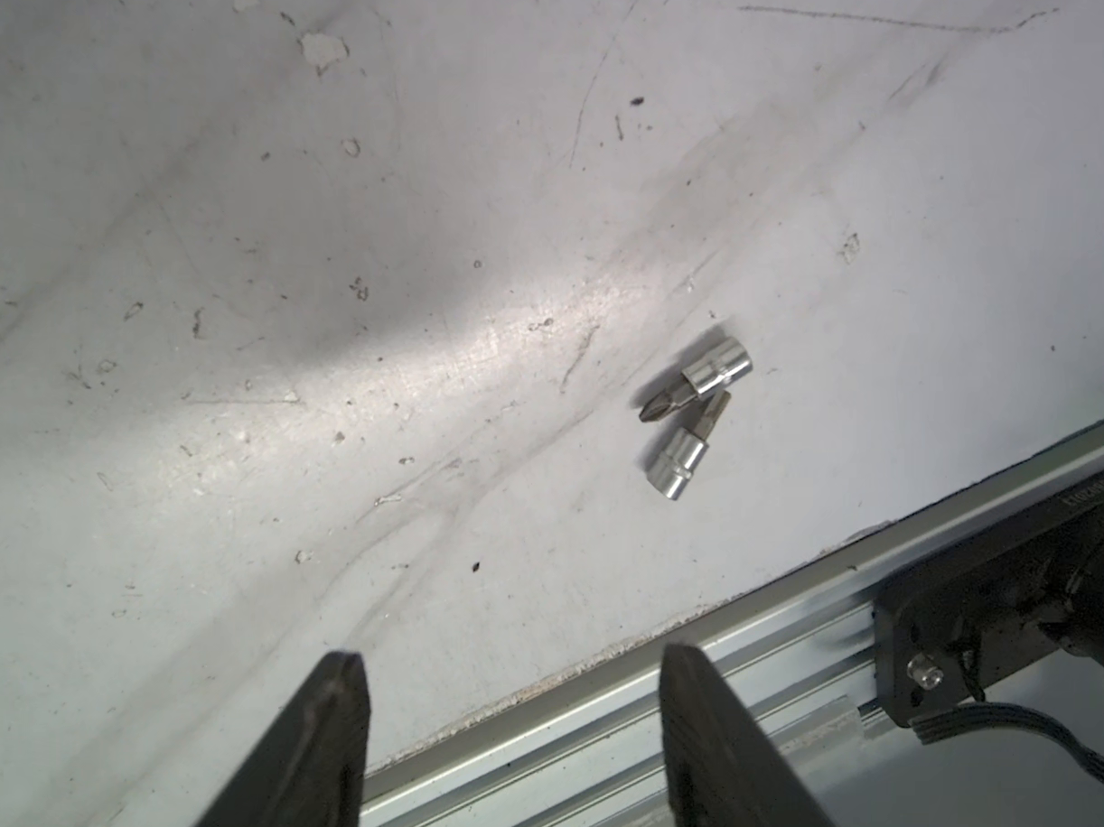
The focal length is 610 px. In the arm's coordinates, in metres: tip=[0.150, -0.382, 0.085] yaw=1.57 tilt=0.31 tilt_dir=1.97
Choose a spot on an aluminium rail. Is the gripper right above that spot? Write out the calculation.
Aluminium rail: pixel (537, 771)
Spot straight below the gripper: (411, 442)
Gap right in the image ≈ 0.037 m
Gap up in the image ≈ -0.128 m
Image right, in the arm's axes = (cos(yaw), sin(yaw)) = (cos(1.57), sin(1.57)) = (0.001, 1.000)
Image up, in the arm's axes = (-sin(yaw), cos(yaw)) = (-1.000, 0.001)
Move = gap right × image right + gap up × image up = 0.037 × (0.001, 1.000) + (-0.128) × (-1.000, 0.001) = (0.128, 0.037) m
New position = tip + move = (0.150, -0.382) + (0.128, 0.037) = (0.278, -0.345) m
Distance to move = √(0.128² + 0.037²) = 0.133 m
Lined up (within 0.02 m)? 0.133 ≥ 0.02, so no
